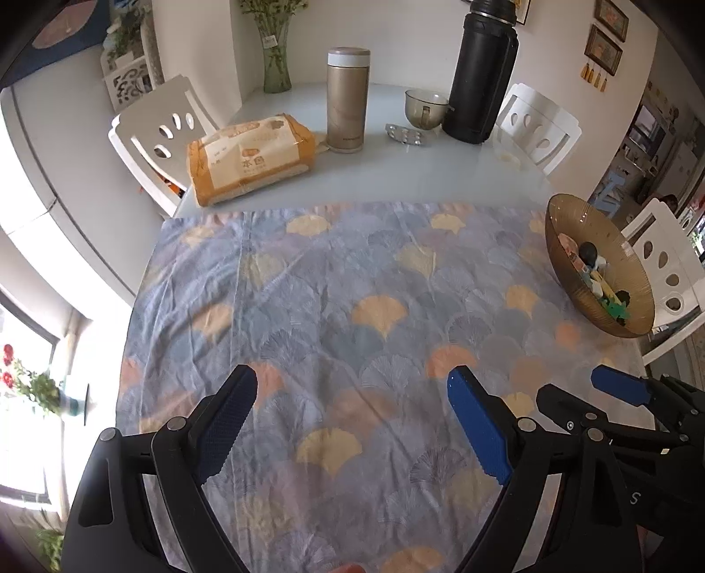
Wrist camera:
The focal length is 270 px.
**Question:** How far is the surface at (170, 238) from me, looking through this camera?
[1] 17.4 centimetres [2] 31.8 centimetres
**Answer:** 2

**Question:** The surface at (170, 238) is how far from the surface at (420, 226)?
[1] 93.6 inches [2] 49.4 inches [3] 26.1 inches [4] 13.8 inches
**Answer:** 4

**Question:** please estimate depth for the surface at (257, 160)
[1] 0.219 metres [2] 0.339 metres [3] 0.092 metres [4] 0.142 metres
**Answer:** 2

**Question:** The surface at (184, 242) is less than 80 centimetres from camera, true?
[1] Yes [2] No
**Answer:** 1

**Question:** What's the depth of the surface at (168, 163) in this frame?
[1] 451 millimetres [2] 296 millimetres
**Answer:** 1

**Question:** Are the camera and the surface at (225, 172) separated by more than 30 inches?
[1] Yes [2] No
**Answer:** 2

